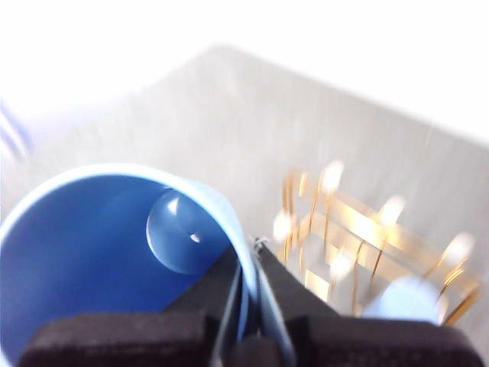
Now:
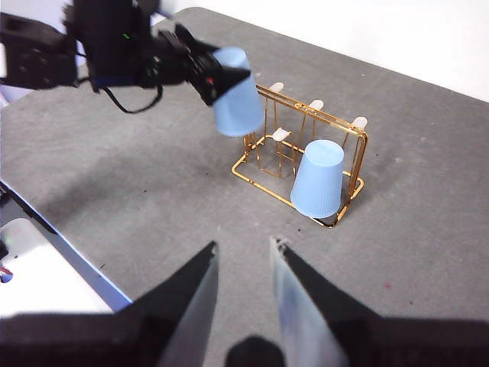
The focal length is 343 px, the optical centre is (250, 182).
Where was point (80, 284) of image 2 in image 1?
out of view
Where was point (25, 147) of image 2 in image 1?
hidden
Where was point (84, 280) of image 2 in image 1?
out of view
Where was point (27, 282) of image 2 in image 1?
out of view
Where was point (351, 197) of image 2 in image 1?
hidden
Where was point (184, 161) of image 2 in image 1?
hidden
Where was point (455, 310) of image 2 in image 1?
out of view
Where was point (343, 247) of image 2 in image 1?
out of view
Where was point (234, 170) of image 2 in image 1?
hidden
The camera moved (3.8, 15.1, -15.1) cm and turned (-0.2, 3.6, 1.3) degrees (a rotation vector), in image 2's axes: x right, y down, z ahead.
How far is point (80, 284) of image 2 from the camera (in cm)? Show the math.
Same point in image 1: out of view, so can't triangulate
Depth ≈ 53.8 cm
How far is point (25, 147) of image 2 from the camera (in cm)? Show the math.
Same point in image 1: hidden, so can't triangulate
Depth ≈ 73.1 cm
